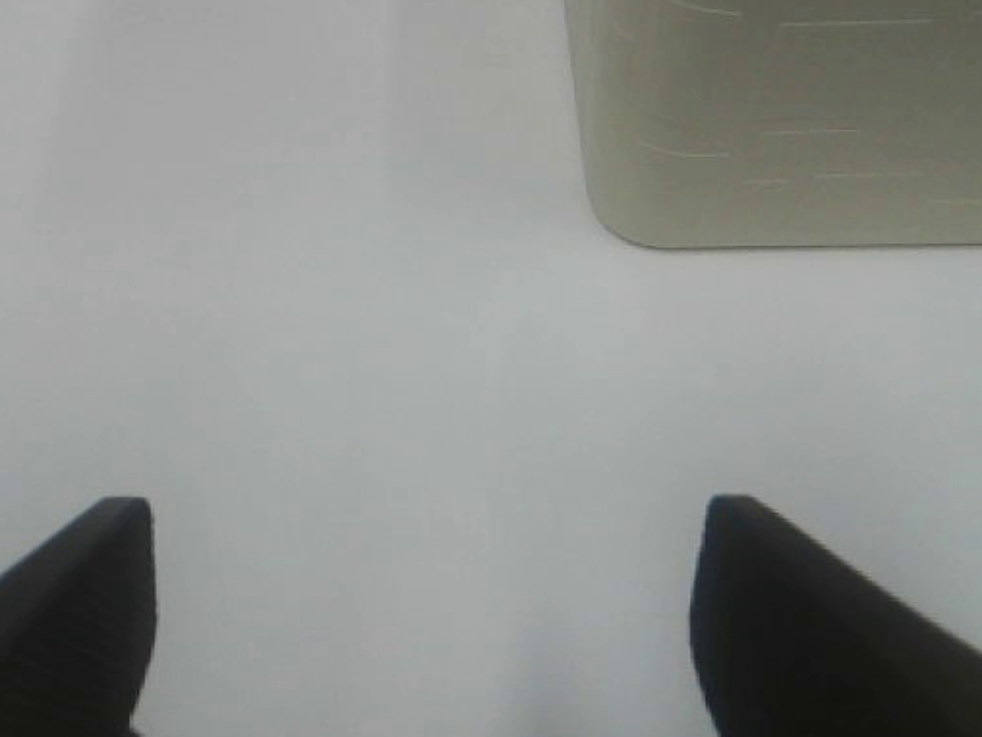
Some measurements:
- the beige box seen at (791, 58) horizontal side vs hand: Right.
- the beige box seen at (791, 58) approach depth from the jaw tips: 21.7 cm.
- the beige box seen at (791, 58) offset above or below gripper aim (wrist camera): Up by 3.8 cm.
